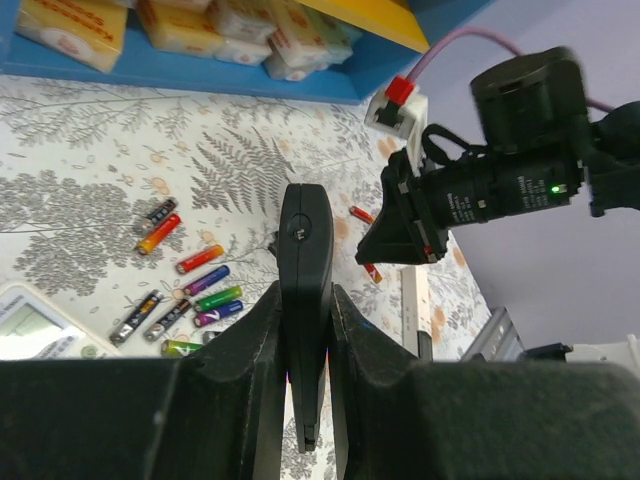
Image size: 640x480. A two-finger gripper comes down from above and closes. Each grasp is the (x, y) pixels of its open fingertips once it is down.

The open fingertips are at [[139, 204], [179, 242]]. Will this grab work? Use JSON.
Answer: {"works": true}

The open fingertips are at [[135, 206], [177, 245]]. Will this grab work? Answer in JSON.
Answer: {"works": true}

